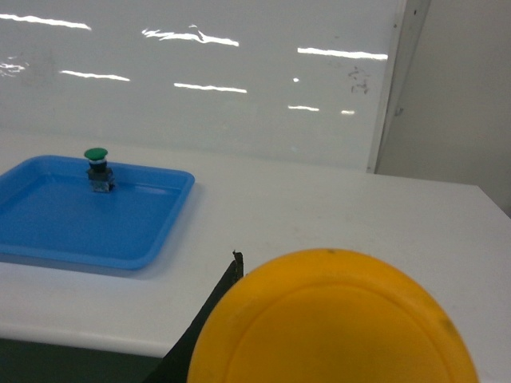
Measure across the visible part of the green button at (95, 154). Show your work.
Real size ≈ 3.8 cm
Edges: (84, 154), (106, 154)
Size in the image = 106 − 84 = 22 px
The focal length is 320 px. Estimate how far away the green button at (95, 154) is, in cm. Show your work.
Distance from the camera = focal length × real size / size in the image = 320 × 3.8 / 22 = 55.3 cm
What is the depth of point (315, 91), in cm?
73.3
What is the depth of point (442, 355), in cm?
6.6
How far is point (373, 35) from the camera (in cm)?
69.6
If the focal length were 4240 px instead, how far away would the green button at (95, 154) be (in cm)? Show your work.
Distance from the camera = focal length × real size / size in the image = 4240 × 3.8 / 22 = 732.4 cm
